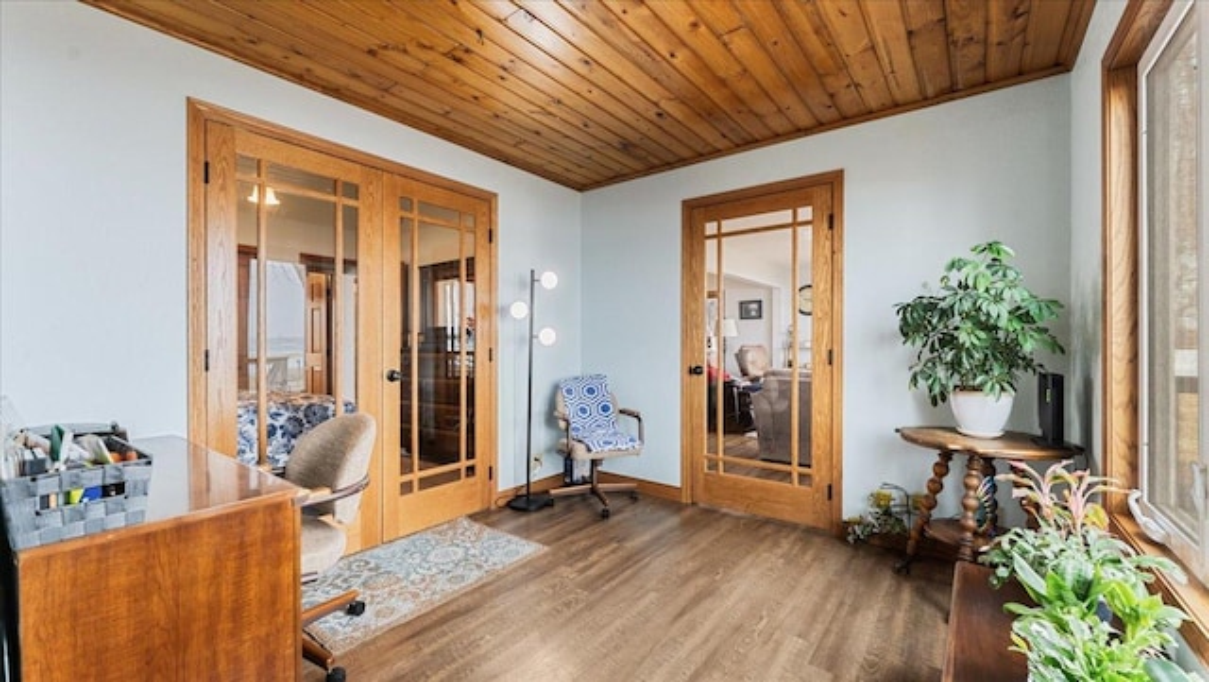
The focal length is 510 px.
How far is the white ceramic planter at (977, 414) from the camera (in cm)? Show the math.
Edges: (949, 403), (1013, 403)
Actual span: about 29.7 cm
Apparent span = 1013 - 949 = 64 px
Distance from the camera = focal length * actual span / apparent span = 510 * 29.7 / 64 = 236.7 cm
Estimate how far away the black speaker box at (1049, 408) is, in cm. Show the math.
Edges: (1050, 371), (1050, 444)
Actual span: about 31.2 cm
Apparent span = 444 - 371 = 73 px
Distance from the camera = focal length * actual span / apparent span = 510 * 31.2 / 73 = 218.0 cm
